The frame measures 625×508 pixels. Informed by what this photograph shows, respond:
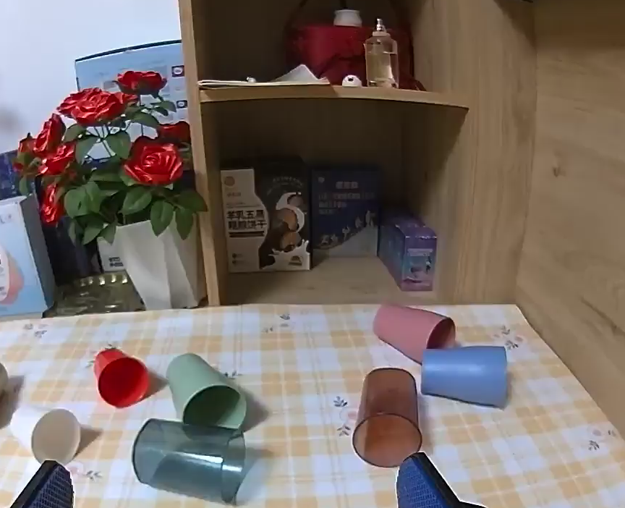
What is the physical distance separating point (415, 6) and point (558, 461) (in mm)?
806

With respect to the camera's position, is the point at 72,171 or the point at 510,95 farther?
the point at 510,95

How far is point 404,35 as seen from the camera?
0.825 m

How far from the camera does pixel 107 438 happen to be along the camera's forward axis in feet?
1.401

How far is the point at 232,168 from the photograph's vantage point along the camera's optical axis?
87.6cm

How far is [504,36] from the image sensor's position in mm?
617

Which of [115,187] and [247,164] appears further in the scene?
[247,164]

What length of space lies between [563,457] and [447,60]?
622 mm

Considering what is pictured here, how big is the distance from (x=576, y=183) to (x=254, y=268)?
642mm

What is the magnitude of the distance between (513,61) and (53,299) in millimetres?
966

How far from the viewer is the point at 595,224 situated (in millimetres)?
540

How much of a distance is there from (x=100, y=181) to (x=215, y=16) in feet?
1.644

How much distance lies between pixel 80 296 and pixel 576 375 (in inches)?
36.35

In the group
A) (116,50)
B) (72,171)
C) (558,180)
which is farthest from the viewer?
(116,50)

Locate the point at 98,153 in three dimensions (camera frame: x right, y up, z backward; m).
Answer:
(-0.307, 0.162, -0.603)

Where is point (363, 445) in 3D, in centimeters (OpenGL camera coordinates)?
(5.7, -19.1, -42.5)

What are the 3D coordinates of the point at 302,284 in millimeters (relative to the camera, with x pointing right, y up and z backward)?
(-21, -59, -887)

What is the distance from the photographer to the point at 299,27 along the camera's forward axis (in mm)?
808

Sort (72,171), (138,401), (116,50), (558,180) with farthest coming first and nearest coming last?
(116,50) → (558,180) → (72,171) → (138,401)

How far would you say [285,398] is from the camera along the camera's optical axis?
514 millimetres

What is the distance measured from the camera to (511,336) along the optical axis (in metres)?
0.671

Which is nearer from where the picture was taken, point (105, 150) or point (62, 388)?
point (62, 388)

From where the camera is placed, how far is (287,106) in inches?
37.76
